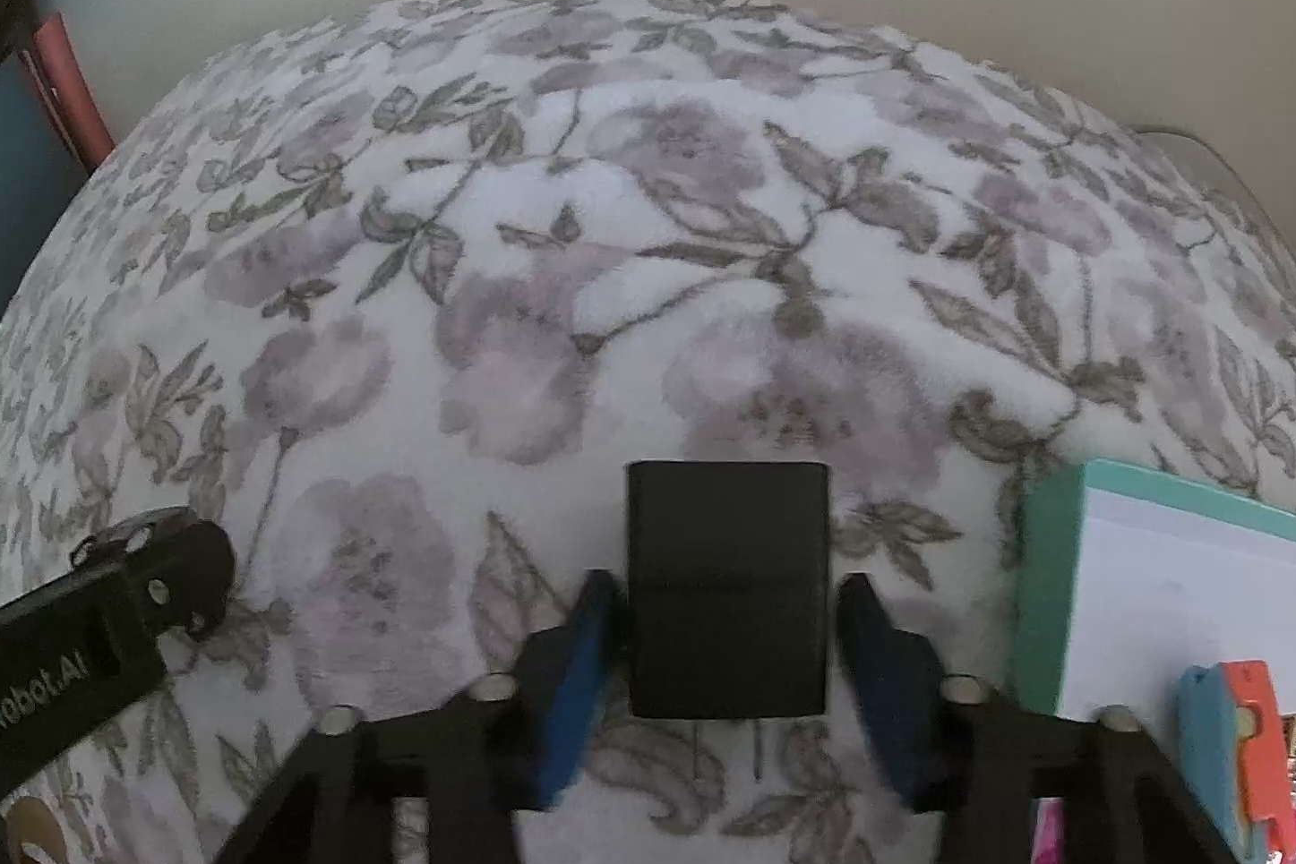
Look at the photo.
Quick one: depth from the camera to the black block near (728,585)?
The depth is 10 cm.

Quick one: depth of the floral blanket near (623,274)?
The depth is 16 cm.

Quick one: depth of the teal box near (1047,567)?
The depth is 11 cm.

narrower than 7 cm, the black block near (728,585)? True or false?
True

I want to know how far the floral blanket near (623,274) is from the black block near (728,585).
My estimate is 10 cm.

